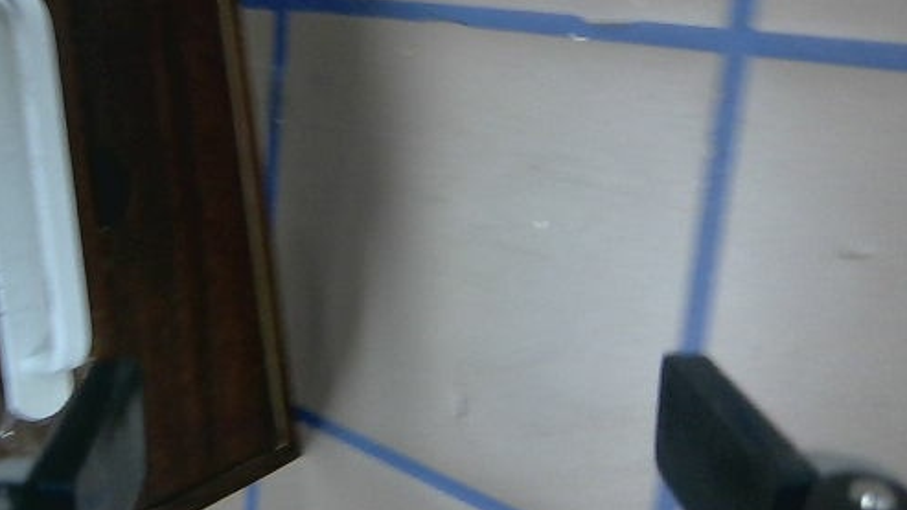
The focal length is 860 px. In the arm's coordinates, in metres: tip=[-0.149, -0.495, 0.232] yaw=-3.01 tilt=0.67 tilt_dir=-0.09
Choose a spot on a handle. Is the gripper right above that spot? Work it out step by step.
Handle: pixel (2, 19)
Going straight down, the gripper lands at: (735, 218)
Error right in the picture ≈ -0.249 m
Error up in the picture ≈ 0.084 m
Picture right, in the arm's axes = (cos(yaw), sin(yaw)) = (cos(-3.01), sin(-3.01)) = (-0.991, -0.131)
Picture up, in the arm's axes = (-sin(yaw), cos(yaw)) = (0.131, -0.991)
Move = error right · picture right + error up · picture up = -0.249 · (-0.991, -0.131) + 0.084 · (0.131, -0.991) = (0.258, -0.051) m
Goal = tip + move = (-0.149, -0.495) + (0.258, -0.051) = (0.109, -0.546) m
Length of the move = √(0.258² + (-0.051)²) = 0.263 m
Lined up (within 0.02 m)? 0.263 ≥ 0.02, so no
